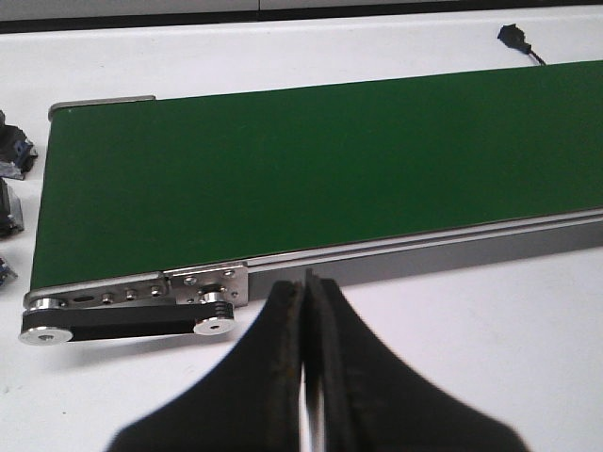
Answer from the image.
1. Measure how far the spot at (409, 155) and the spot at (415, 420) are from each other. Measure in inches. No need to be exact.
It's about 12 in.
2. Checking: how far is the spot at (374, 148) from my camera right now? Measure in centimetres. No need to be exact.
Around 35 cm.
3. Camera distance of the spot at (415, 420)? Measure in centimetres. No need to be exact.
Maybe 6 cm.
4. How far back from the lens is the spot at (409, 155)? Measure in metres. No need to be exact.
The depth is 0.35 m.
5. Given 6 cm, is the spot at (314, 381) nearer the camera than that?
no
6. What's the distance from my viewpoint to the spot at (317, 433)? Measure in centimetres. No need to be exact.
I'd say 10 cm.
